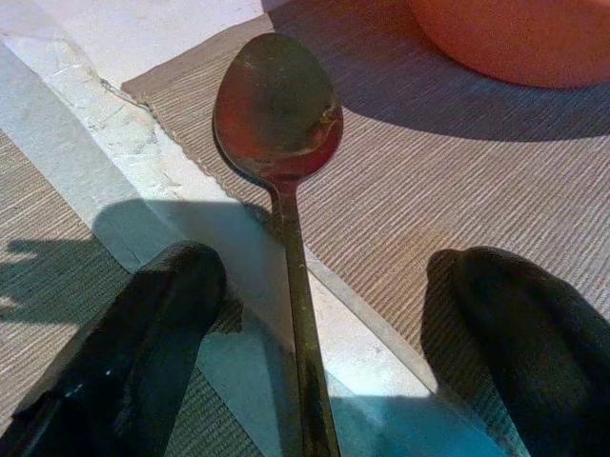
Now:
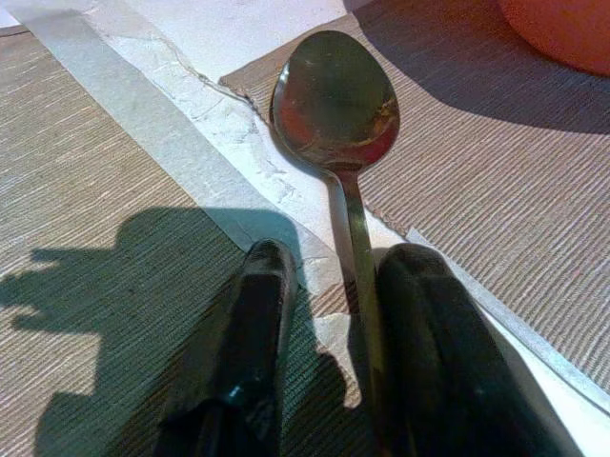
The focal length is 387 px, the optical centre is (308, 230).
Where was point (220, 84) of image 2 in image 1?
[122, 90]
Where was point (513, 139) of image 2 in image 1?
[412, 146]
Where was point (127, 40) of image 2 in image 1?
[27, 40]
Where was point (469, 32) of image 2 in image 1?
[381, 35]
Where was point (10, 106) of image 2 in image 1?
out of view
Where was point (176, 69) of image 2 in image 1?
[78, 73]
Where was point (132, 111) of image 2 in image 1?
[22, 120]
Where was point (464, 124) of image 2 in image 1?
[367, 131]
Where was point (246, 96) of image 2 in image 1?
[146, 104]
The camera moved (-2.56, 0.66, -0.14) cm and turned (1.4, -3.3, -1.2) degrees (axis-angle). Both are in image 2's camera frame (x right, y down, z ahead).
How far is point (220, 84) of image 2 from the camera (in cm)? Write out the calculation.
Match in image 1: (122, 90)
Lens distortion: small
Corrected for the turn = (122, 90) rotated by (-1.4, 3.3, 1.2) degrees = (153, 100)
Parallax in x = 153 − 220 = -67 px
Pixels from centre = 153 − 308 = -155 px
Depth = (focal length × move right − pixels from centre × move ahead) / parallax = (387 × (-2.56) − (-155) × (-0.14)) / (-67) = (-990.72 − 21.7) / (-67) = -1012.42 / (-67) = 15.1 cm
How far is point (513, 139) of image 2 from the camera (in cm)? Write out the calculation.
Match in image 1: (412, 146)
Lens distortion: small
Corrected for the turn = (412, 146) rotated by (-1.4, 3.3, 1.2) degrees = (437, 157)
Parallax in x = 437 − 513 = -76 px
Pixels from centre = 437 − 308 = 129 px
Depth = (focal length × move right − pixels from centre × move ahead) / parallax = (387 × (-2.56) − 129 × (-0.14)) / (-76) = (-990.72 − (-18.06)) / (-76) = -972.66 / (-76) = 12.8 cm
